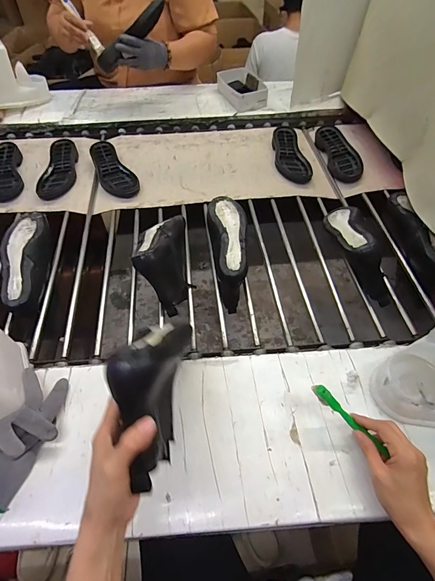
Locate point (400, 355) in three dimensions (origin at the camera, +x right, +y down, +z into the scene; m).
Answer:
(0.270, 0.096, 0.499)

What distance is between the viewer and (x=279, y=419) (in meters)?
0.496

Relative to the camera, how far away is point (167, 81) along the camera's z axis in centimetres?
128.6

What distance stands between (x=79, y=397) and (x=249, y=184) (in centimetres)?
65.8

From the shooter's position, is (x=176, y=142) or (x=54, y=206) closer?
(x=54, y=206)

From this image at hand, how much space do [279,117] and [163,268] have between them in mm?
766

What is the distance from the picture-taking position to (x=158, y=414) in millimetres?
347

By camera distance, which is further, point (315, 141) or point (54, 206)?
point (315, 141)

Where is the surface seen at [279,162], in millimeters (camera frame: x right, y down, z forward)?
(173, -355, 939)

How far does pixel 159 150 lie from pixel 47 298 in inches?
22.23

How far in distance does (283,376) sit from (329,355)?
8.7cm

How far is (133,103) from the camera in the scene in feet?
3.651

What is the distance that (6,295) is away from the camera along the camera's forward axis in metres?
0.630

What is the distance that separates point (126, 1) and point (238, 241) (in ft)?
3.084

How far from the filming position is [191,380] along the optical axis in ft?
1.753

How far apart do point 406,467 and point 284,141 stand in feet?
2.841

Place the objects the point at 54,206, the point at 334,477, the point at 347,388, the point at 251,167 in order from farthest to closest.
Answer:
the point at 251,167
the point at 54,206
the point at 347,388
the point at 334,477

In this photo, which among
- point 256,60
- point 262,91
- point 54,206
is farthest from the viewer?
point 256,60

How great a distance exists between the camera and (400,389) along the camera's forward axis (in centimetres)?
48.8

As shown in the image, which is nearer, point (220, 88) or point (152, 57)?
point (152, 57)

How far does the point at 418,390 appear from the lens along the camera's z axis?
1.588ft

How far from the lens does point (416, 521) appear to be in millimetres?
379

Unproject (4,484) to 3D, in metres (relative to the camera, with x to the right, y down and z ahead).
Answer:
(-0.277, 0.251, 0.439)
